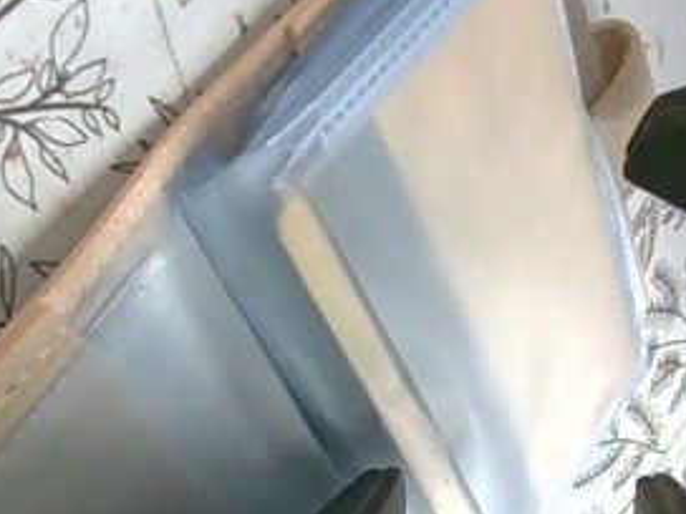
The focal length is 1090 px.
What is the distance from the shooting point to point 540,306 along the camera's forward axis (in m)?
0.164

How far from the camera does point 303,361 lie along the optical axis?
13.0 cm

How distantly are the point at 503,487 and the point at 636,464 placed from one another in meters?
0.090

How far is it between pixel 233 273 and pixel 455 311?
3.8cm

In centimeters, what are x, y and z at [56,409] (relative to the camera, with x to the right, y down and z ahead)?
(-2.6, 1.5, 10.7)

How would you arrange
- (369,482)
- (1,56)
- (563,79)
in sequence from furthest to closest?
(563,79) → (369,482) → (1,56)

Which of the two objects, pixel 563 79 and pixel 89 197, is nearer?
pixel 89 197

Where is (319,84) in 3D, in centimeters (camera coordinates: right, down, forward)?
(-0.2, -1.9, 12.3)

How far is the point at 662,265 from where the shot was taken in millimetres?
235

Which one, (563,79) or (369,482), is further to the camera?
(563,79)

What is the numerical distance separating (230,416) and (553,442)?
7.2 centimetres

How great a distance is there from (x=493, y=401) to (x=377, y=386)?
0.089 feet

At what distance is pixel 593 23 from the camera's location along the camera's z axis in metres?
0.184

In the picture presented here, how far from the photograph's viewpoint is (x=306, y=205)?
121mm

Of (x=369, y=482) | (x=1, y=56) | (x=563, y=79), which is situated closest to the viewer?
(x=1, y=56)

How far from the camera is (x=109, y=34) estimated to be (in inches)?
4.46

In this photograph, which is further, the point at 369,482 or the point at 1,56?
the point at 369,482

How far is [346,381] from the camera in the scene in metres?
0.135

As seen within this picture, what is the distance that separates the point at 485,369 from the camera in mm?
155

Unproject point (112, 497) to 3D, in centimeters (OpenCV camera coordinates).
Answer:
(-2.3, 2.4, 11.3)

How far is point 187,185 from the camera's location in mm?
116
